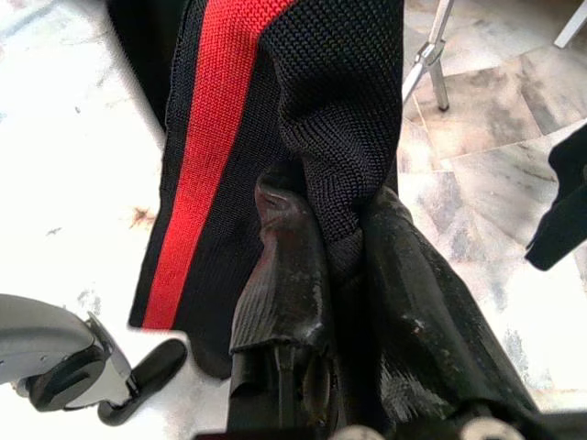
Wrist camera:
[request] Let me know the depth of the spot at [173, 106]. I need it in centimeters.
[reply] That's 10.1 cm.
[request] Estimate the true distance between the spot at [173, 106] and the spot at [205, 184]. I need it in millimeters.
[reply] About 25 mm, straight-line.
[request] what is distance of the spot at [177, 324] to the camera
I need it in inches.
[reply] Somewhere near 6.1 in.
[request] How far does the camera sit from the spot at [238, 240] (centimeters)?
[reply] I'd say 12.3 cm.
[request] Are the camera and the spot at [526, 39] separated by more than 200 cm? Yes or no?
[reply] no
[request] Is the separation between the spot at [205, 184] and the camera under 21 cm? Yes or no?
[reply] yes
